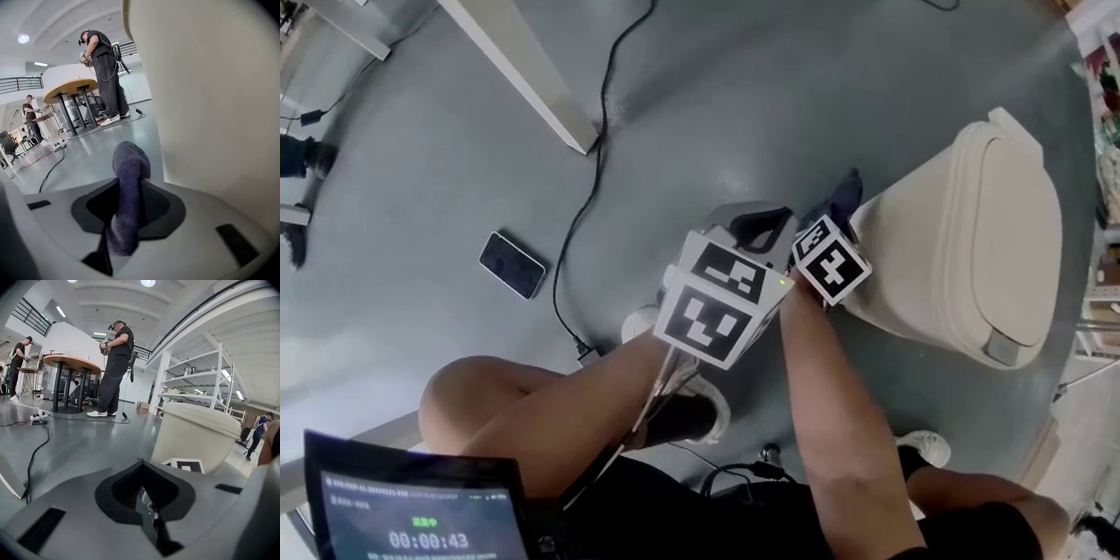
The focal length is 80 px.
- What depth does the camera see the dark purple cloth @ (128, 164) at? (in centimeters) Just the number.
= 10.4
- Work out which of pixel (119, 162) and pixel (159, 167) is closer to the camera.
= pixel (119, 162)
- distance from camera to pixel (117, 87)? (in centimeters) Just the number.
= 102.0
- Along the viewing direction, how far away is pixel (87, 139)? (in centimeters) Just the number.
= 78.0
- Where along the depth axis is pixel (106, 69), counting from the camera? (in centimeters) Just the number.
= 80.0
